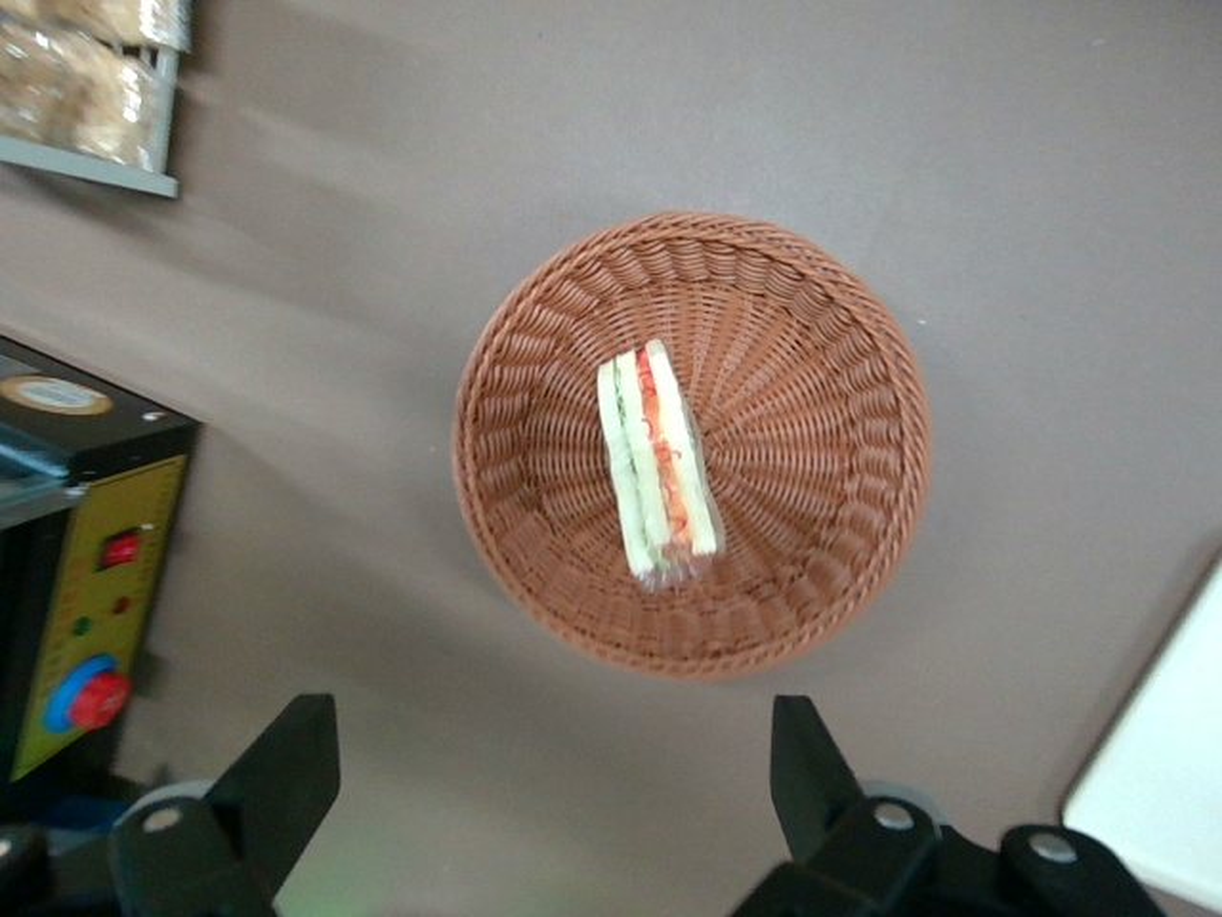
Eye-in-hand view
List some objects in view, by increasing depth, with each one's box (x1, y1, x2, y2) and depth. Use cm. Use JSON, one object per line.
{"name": "wrapped sandwich", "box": [598, 340, 724, 590], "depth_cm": 40.0}
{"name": "black yellow control box", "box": [0, 338, 199, 787], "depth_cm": 44.8}
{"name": "plastic wrapped bread", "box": [0, 21, 168, 170], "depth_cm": 45.1}
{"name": "brown wicker basket", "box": [454, 212, 928, 678], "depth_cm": 47.7}
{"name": "grey rack", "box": [0, 48, 179, 199], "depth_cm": 47.9}
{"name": "white tray", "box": [1064, 562, 1222, 911], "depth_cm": 52.5}

